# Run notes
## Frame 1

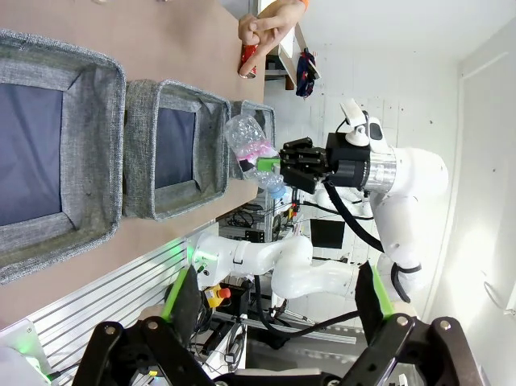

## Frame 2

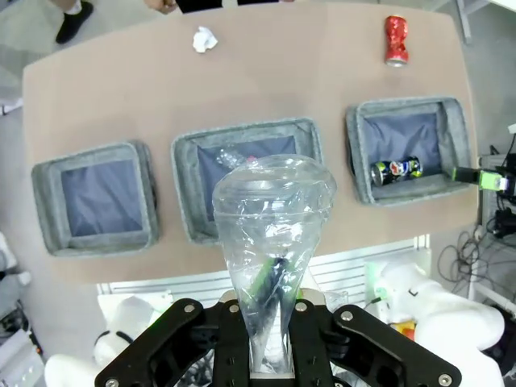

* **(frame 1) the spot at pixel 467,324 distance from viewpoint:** 234 centimetres
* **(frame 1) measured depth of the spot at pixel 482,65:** 247 centimetres
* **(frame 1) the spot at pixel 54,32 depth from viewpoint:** 27 centimetres
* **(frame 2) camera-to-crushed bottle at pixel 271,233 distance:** 10 centimetres
